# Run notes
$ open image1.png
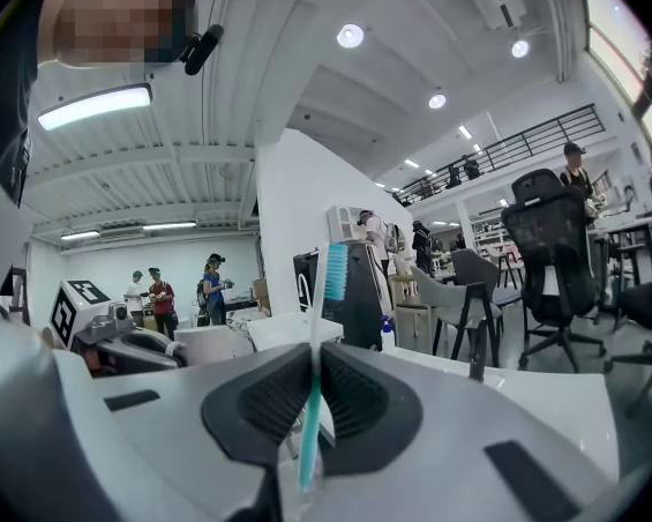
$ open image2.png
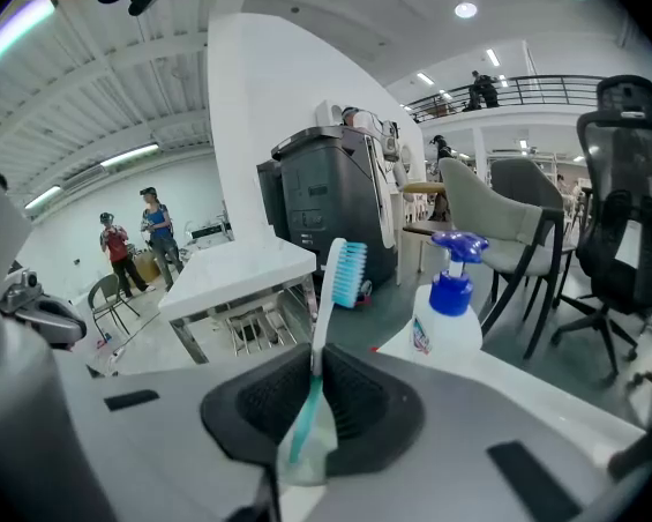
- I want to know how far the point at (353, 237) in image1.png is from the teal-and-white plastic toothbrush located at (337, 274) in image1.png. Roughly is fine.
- 289 centimeters.
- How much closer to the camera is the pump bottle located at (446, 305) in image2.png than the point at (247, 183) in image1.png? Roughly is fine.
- 246 centimeters.
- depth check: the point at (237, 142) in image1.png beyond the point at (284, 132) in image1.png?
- No.
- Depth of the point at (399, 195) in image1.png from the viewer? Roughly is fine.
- 679 centimeters.
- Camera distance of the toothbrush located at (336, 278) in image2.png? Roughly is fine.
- 11 centimeters.
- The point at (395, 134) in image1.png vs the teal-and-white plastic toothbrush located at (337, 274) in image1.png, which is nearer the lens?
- The teal-and-white plastic toothbrush located at (337, 274) in image1.png.
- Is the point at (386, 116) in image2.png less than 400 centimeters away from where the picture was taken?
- Yes.
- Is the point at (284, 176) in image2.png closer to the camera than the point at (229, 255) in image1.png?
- Yes.
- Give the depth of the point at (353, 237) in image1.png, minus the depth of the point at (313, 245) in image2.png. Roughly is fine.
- 186 centimeters.
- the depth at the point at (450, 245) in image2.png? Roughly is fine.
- 10 centimeters.
